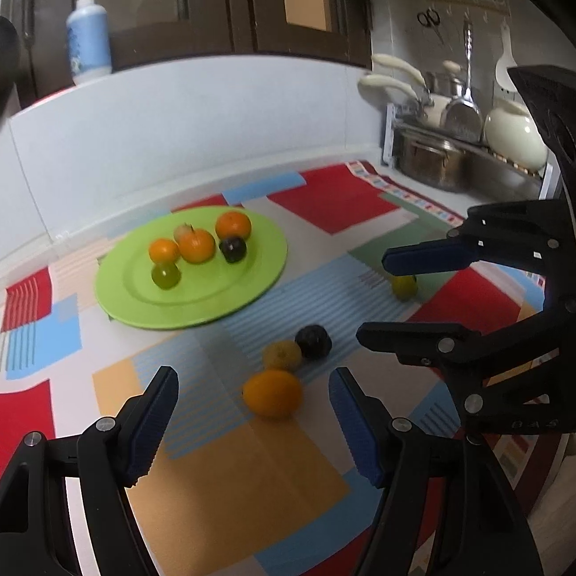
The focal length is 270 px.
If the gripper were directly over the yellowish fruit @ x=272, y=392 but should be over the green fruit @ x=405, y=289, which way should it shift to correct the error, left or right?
Right.

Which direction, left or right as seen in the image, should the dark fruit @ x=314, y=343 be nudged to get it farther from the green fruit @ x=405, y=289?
Left.

